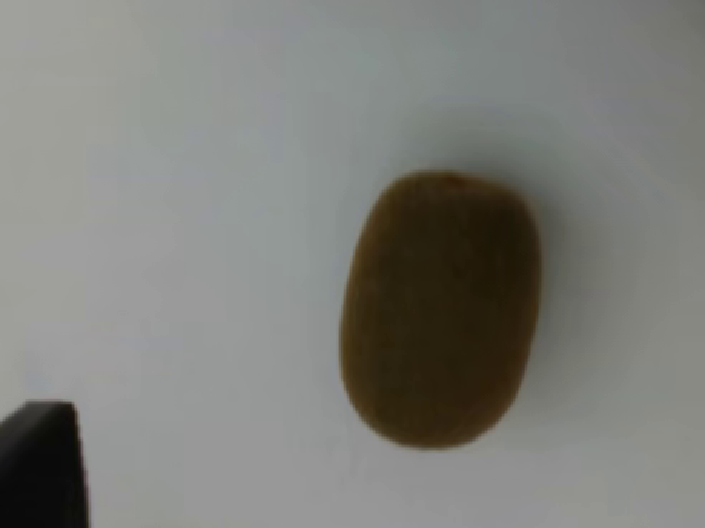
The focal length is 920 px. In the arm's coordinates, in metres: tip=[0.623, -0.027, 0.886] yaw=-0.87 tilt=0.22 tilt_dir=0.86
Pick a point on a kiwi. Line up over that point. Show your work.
Kiwi: pixel (440, 309)
Where the gripper would land: (411, 240)
Gap right in the image ≈ 0.007 m
Gap up in the image ≈ -0.018 m
Image right, in the arm's axes = (cos(yaw), sin(yaw)) = (cos(-0.87), sin(-0.87)) = (0.645, -0.764)
Image up, in the arm's axes = (-sin(yaw), cos(yaw)) = (0.764, 0.645)
Move = gap right · image right + gap up · image up = 0.007 · (0.645, -0.764) + (-0.018) · (0.764, 0.645) = (-0.009, -0.017) m
New position = tip + move = (0.623, -0.027) + (-0.009, -0.017) = (0.614, -0.044) m
Length of the move = √((-0.009)² + (-0.017)²) = 0.019 m
Lined up before the move (within 0.02 m)? 0.019 < 0.02, so yes
